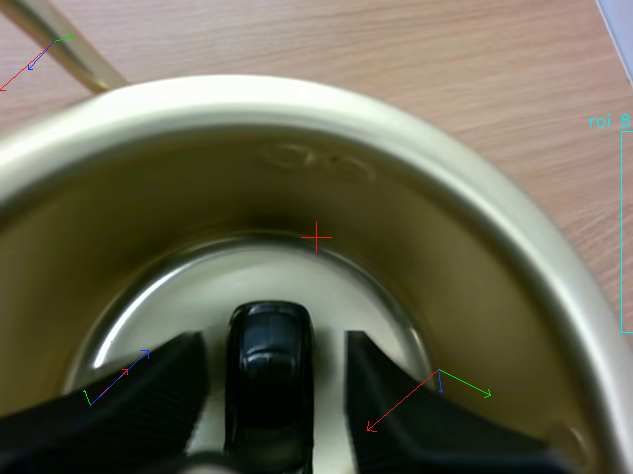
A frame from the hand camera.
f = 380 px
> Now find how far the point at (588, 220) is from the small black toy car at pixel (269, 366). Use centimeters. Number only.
14.8
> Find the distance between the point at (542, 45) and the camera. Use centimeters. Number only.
17.8
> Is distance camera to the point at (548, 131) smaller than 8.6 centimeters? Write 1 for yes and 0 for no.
0
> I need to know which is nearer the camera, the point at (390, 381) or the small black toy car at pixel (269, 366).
point at (390, 381)
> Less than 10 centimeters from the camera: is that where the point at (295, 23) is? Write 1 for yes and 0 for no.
0
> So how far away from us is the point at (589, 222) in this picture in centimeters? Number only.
16.3
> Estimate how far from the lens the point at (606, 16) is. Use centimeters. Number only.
18.1
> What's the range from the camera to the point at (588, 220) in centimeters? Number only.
16.3
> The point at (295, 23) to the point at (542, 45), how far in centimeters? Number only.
11.6
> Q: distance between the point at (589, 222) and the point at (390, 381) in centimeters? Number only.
13.7
